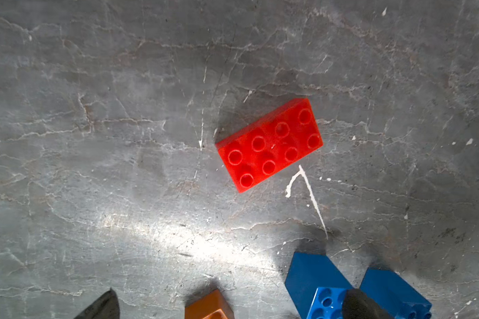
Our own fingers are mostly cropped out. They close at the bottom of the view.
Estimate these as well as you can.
| end effector to the lego at 268,145 axial | 0.076 m |
| lateral move to align with the lego at 268,145 | right 0.022 m |
